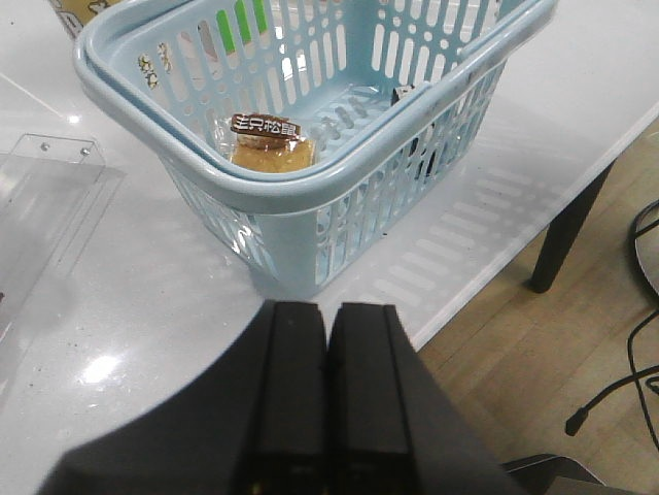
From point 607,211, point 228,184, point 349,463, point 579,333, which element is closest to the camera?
point 349,463

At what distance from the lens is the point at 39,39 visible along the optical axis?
66.3cm

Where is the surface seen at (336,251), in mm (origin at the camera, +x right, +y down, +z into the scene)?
(5, 21, 399)

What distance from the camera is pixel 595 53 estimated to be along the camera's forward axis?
60.5 centimetres

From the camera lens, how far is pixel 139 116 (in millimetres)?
294

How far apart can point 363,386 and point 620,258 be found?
4.760 feet

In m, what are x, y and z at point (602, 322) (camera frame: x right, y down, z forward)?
(0.657, 0.235, 1.227)

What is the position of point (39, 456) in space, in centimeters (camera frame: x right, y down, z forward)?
(-20.7, 16.5, 36.2)

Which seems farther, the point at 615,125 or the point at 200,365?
the point at 615,125

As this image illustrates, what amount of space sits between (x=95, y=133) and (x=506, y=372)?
1006mm

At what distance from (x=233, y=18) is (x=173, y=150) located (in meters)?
0.19

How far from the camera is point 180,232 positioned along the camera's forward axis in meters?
0.47

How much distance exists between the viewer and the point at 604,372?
3.797 ft

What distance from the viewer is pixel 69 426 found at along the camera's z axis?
373 millimetres

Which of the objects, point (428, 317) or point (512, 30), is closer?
point (512, 30)

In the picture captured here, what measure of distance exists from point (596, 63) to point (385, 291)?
39.5 centimetres

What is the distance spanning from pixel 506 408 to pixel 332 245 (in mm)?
927

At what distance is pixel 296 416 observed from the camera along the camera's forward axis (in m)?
0.08

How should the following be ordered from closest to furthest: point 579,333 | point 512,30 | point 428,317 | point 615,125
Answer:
point 512,30 → point 428,317 → point 615,125 → point 579,333

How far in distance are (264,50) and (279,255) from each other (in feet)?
0.69

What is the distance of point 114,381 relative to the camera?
39.3 centimetres

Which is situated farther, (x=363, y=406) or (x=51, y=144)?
(x=51, y=144)

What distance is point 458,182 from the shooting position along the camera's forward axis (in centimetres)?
49.8
